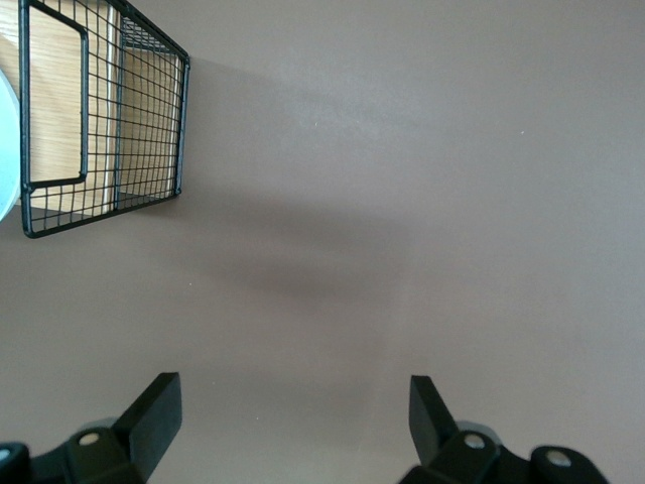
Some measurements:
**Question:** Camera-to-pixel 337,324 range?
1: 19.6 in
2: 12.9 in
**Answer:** 1

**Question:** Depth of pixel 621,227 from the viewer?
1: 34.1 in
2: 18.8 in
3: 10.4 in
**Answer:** 2

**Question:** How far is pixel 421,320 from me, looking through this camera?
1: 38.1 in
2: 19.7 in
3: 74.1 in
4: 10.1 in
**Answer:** 2

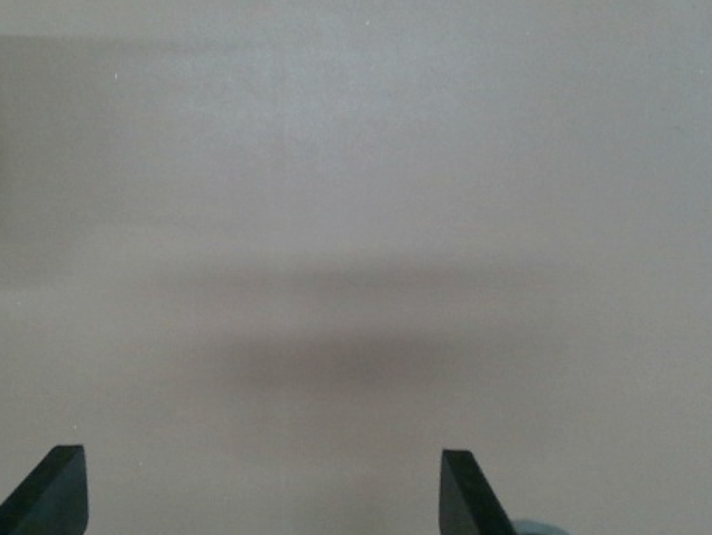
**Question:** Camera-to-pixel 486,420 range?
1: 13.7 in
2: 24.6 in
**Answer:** 2

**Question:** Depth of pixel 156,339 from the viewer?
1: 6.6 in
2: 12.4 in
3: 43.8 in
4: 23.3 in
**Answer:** 4

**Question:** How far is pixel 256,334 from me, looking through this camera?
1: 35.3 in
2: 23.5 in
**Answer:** 2

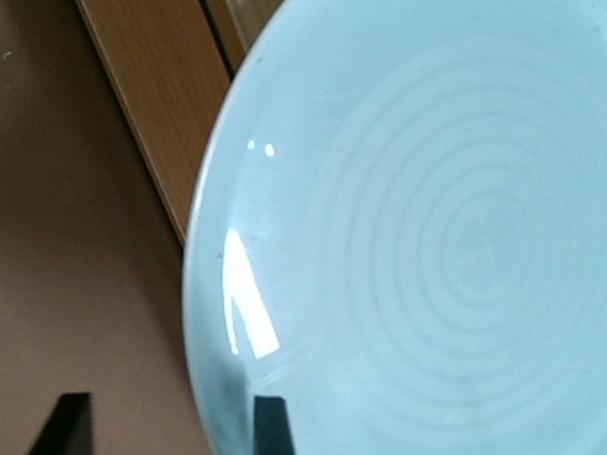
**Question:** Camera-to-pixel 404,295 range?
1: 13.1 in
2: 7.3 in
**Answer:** 2

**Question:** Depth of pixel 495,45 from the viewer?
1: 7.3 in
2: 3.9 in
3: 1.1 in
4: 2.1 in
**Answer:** 1

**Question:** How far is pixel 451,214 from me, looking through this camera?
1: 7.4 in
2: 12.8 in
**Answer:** 1

